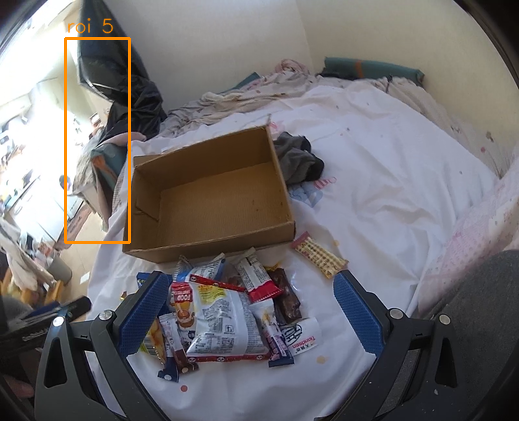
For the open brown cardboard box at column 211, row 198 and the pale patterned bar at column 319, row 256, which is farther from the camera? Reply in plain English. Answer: The open brown cardboard box is deeper.
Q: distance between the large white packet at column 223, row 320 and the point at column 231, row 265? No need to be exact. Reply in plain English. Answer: Approximately 13 cm.
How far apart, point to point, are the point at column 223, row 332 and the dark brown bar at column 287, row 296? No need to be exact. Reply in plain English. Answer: Close to 10 cm.
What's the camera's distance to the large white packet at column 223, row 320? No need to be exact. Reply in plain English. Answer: 19 cm or so.
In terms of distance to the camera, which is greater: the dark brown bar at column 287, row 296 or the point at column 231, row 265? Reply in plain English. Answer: The point at column 231, row 265 is the farther one.
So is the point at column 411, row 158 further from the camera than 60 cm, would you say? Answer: nope
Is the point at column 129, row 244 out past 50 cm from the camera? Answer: nope
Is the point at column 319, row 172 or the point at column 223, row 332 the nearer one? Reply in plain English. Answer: Closer: the point at column 223, row 332
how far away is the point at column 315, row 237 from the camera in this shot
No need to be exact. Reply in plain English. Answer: Looks like 31 cm.
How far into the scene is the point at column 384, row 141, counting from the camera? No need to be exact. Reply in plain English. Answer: Depth: 42 cm.
